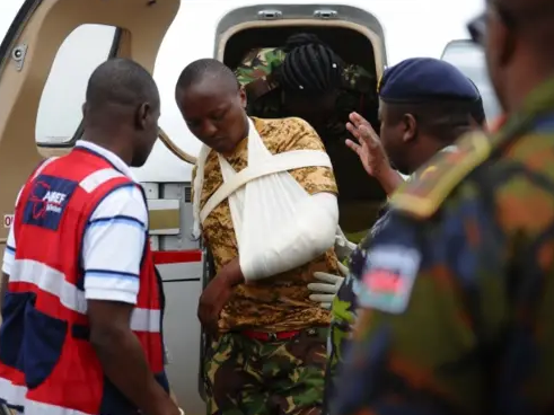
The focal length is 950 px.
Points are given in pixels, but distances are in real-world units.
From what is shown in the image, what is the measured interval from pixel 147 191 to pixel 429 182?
3401 millimetres

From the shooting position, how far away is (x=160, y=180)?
172 inches

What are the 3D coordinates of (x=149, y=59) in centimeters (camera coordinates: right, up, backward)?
(-53, 62, -399)

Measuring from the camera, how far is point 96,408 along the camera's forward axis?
2.63m

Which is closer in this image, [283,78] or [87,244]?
[87,244]

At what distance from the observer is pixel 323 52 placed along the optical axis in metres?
4.53

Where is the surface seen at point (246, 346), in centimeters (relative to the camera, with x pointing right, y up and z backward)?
(-12, -54, -367)

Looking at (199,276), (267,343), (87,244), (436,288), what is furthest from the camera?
(199,276)

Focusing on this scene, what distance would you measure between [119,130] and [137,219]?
33cm

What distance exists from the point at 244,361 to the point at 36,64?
1.36 m

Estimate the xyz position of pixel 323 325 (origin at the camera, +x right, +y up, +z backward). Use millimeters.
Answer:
(179, -456, -3676)

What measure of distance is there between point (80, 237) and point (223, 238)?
113cm

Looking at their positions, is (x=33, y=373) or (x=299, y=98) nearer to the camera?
(x=33, y=373)

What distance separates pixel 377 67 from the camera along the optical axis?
15.0ft

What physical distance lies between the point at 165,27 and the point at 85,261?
1.65 meters

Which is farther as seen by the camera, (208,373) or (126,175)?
(208,373)

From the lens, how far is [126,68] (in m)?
2.80

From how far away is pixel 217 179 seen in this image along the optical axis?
12.2 ft

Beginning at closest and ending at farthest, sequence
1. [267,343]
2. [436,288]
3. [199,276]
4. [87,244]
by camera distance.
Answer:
1. [436,288]
2. [87,244]
3. [267,343]
4. [199,276]

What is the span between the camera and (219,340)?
3.74m

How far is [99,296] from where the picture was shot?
247cm

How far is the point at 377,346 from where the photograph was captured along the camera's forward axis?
983 millimetres

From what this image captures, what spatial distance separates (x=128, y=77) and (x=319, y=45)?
1.99 m
